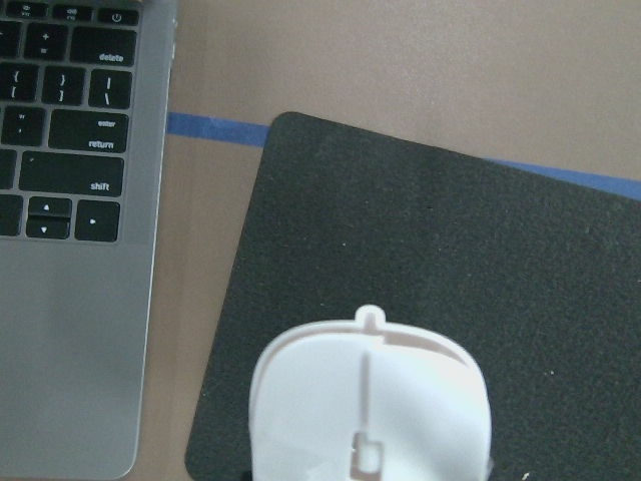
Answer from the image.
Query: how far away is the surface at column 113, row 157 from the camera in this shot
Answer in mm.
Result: About 196 millimeters.
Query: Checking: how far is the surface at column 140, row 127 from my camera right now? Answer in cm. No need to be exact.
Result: About 20 centimeters.
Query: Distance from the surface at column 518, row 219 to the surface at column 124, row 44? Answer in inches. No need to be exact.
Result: About 8 inches.
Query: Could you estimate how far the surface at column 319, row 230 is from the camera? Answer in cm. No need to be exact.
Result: About 21 centimeters.
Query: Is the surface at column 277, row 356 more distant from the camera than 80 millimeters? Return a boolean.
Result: True
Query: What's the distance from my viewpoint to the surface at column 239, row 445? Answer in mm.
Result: About 196 millimeters.
